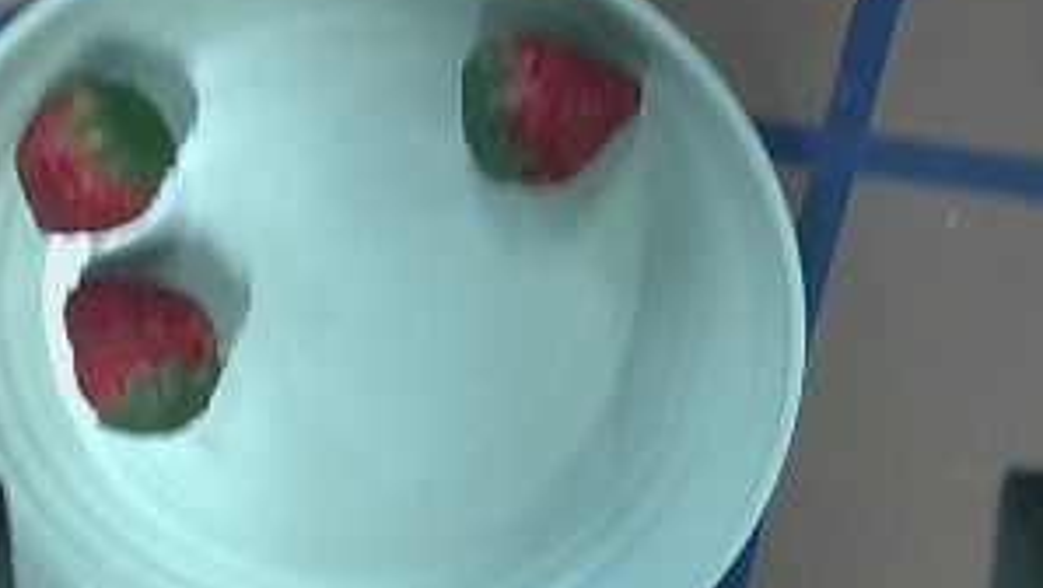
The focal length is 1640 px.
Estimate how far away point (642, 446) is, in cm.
37.0
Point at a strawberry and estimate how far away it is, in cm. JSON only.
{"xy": [544, 106], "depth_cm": 32.8}
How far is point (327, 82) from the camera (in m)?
0.347
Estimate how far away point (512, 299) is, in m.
0.364
